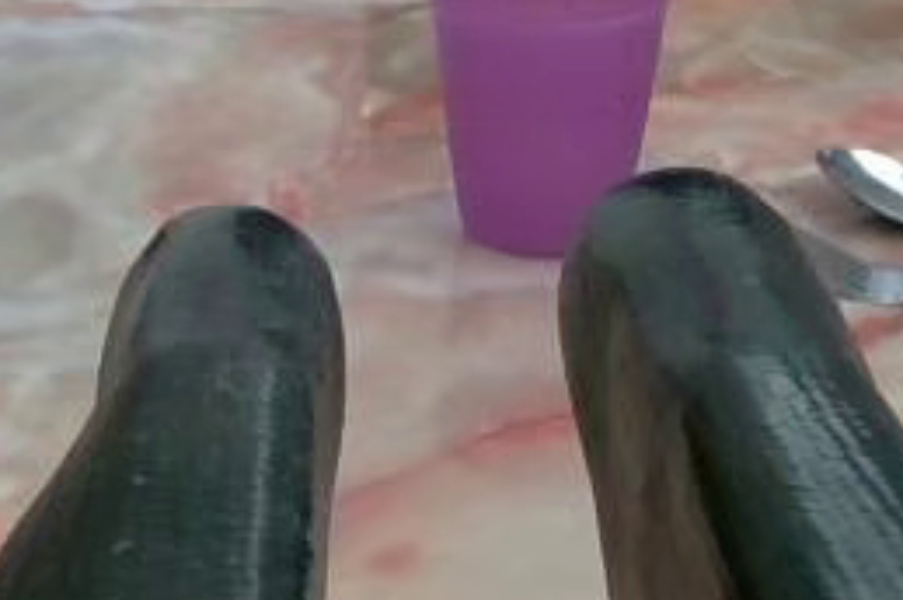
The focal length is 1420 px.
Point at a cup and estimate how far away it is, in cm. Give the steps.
Position in the image: (545, 40)
Edges: (448, 108), (646, 108)
Apparent span = 646 - 448 = 198 px
True span ≈ 6.1 cm
Distance from the camera = focal length * true span / apparent span = 1420 * 6.1 / 198 = 43.7 cm
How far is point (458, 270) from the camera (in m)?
0.45
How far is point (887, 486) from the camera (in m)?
0.07
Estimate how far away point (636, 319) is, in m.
0.09
